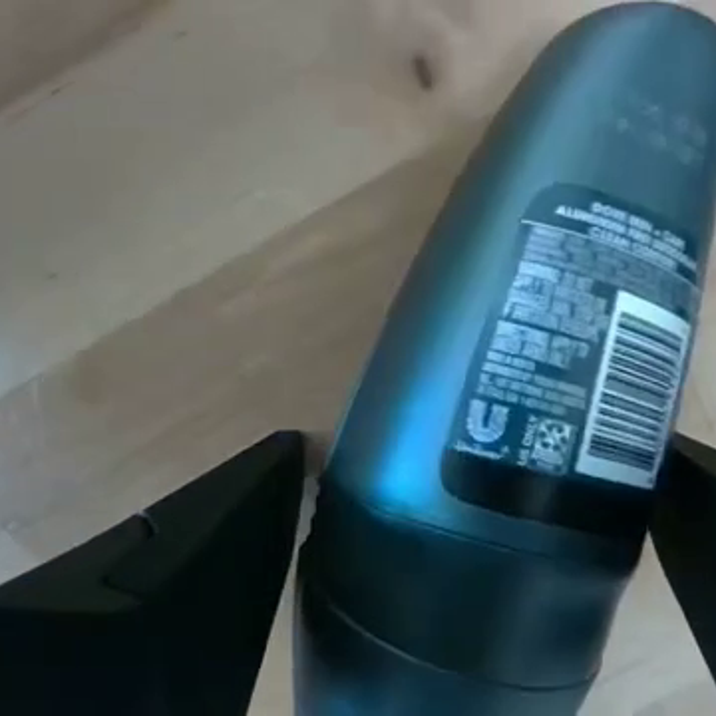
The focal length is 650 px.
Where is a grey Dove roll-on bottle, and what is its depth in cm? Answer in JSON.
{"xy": [472, 549], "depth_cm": 7.8}
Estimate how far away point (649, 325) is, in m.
0.08
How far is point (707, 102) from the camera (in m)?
0.09
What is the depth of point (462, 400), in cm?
8.0
